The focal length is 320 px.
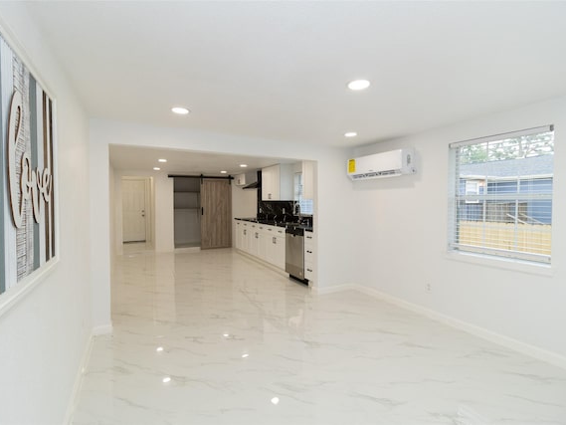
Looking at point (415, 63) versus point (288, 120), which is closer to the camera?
point (415, 63)

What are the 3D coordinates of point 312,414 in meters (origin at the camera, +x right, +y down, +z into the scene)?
(0.19, 1.32, 2.06)

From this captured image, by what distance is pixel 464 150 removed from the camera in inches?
140

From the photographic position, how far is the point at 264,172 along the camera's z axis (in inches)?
291

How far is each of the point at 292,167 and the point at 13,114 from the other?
19.2ft

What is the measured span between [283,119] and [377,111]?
94 cm

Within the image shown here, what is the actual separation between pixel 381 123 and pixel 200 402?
313cm

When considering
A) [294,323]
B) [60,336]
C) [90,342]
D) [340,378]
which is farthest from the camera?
[294,323]

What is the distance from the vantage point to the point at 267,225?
6.77m

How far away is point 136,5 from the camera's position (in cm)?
143

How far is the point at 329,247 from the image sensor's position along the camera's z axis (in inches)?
194

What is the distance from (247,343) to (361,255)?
251 centimetres

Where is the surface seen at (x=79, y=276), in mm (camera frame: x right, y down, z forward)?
(-1640, 512, 2526)

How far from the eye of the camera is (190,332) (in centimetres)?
335

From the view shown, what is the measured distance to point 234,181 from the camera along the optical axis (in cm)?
923

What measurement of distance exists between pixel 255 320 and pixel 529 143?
3.34 m

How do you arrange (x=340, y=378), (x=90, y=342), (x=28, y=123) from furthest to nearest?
(x=90, y=342), (x=340, y=378), (x=28, y=123)

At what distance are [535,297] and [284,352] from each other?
7.63 ft

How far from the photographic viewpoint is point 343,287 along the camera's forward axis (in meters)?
5.01

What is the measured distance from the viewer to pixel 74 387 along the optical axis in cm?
217

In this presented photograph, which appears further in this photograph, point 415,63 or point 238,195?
point 238,195

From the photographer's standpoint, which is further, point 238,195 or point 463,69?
point 238,195

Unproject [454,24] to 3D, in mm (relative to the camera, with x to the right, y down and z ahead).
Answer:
(849, -933, 1574)
